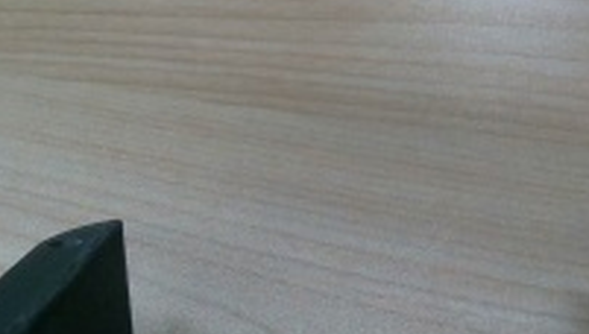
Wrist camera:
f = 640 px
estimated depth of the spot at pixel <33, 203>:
12 cm.
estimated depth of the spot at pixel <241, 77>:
14 cm.
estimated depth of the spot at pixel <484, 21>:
14 cm.
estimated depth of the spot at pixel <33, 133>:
13 cm.
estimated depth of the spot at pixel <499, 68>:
13 cm.
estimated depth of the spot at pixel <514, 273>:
11 cm.
